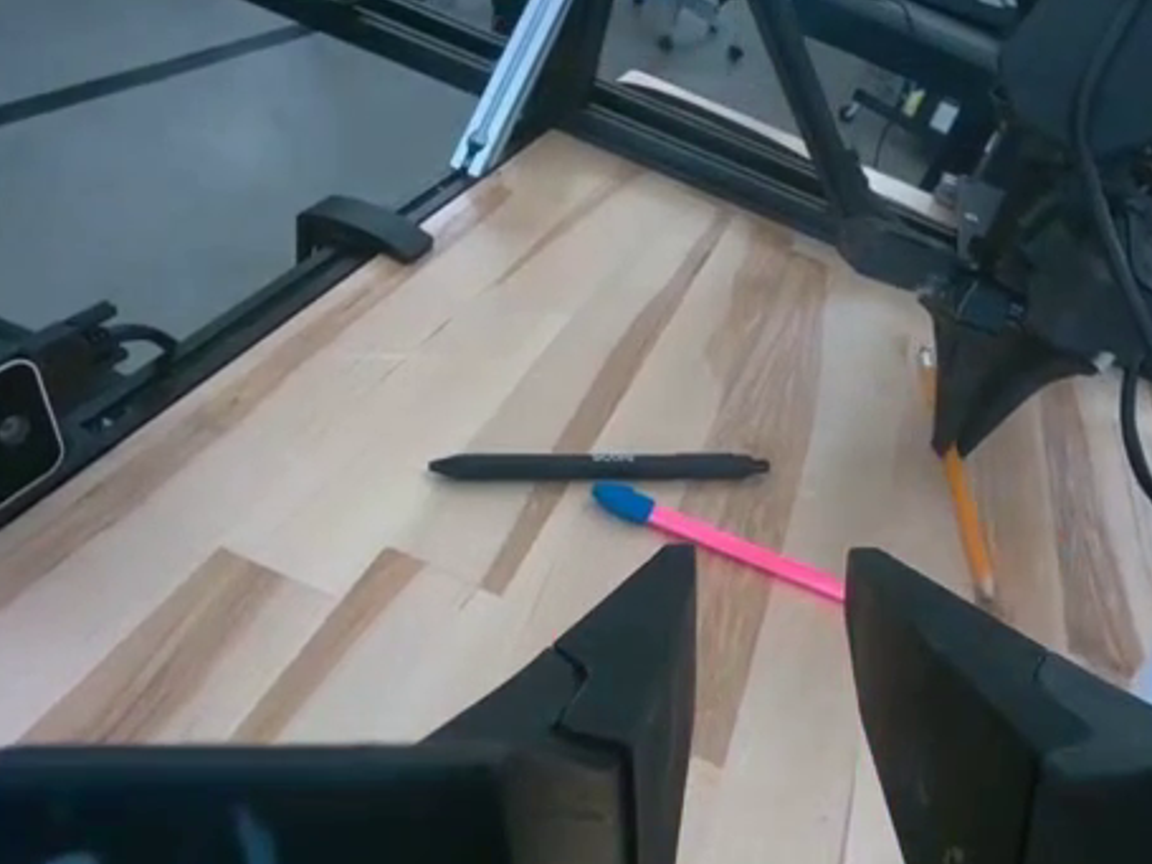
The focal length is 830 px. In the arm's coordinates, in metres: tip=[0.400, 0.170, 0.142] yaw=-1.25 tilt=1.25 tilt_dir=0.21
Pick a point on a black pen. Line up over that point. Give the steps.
Black pen: at (598, 470)
Spot straight below the gripper: below the picture
Gap right in the picture ≈ -0.001 m
Gap up in the picture ≈ 0.176 m
Picture right, in the arm's axes = (cos(yaw), sin(yaw)) = (cos(-1.25), sin(-1.25)) = (0.315, -0.949)
Picture up, in the arm's axes = (-sin(yaw), cos(yaw)) = (0.949, 0.315)
Move = gap right · picture right + gap up · picture up = -0.001 · (0.315, -0.949) + 0.176 · (0.949, 0.315) = (0.167, 0.056) m
Goal = tip + move = (0.400, 0.170) + (0.167, 0.056) = (0.567, 0.226) m
Distance to move = √(0.167² + 0.056²) = 0.176 m
Lined up before moving (within 0.02 m)? 0.176 ≥ 0.02, so no
